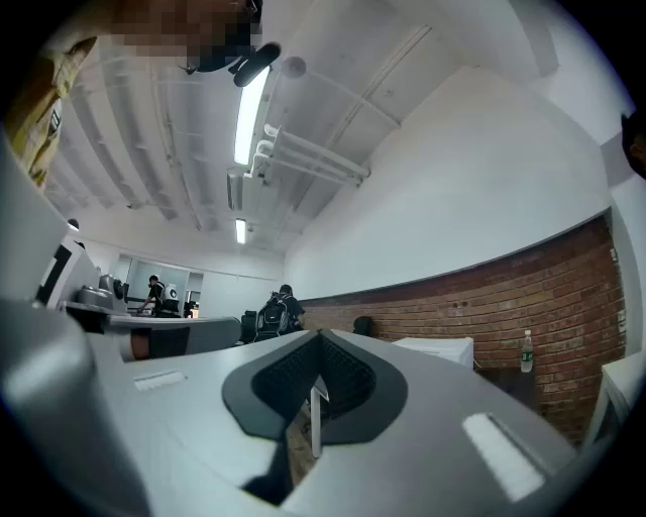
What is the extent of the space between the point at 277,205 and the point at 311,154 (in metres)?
1.431

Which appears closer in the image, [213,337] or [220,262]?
[213,337]

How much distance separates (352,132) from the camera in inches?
59.46

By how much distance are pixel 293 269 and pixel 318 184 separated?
91.79 inches

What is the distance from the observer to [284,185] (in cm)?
248.5

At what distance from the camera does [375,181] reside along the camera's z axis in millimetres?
1614

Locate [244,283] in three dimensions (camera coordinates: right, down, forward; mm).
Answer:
(-2279, 788, 4046)

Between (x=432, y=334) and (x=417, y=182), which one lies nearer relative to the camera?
(x=432, y=334)

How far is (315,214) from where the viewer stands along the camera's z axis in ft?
10.067

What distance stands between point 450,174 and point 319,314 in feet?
8.503

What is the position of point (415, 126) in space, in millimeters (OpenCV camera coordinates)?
(936, -1325, 1132)

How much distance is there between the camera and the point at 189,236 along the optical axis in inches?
138.54

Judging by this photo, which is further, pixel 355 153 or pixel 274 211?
pixel 274 211

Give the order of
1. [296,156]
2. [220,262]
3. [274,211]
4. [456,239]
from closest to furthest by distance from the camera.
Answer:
[456,239], [296,156], [274,211], [220,262]

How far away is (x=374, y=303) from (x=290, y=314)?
914 millimetres

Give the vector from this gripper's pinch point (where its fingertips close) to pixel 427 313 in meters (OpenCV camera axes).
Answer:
(0.830, 0.406, 0.923)

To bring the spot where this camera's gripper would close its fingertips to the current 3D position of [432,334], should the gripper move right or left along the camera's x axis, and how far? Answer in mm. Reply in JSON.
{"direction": "right", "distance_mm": 843}

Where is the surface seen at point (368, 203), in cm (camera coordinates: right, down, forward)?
(52.4, -61.3, 168.2)

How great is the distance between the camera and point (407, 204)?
1.211 metres

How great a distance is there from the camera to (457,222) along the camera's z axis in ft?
2.675

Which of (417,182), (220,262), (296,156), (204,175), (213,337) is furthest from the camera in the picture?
(220,262)

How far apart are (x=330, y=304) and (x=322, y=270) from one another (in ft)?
1.850

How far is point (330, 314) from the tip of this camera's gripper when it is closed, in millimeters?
2327

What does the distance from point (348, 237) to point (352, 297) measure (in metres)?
0.773

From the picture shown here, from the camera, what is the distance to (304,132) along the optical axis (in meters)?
1.641

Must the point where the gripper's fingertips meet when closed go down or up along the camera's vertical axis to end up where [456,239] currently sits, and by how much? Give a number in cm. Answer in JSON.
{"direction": "up", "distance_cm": 16.0}

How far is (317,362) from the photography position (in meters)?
0.102
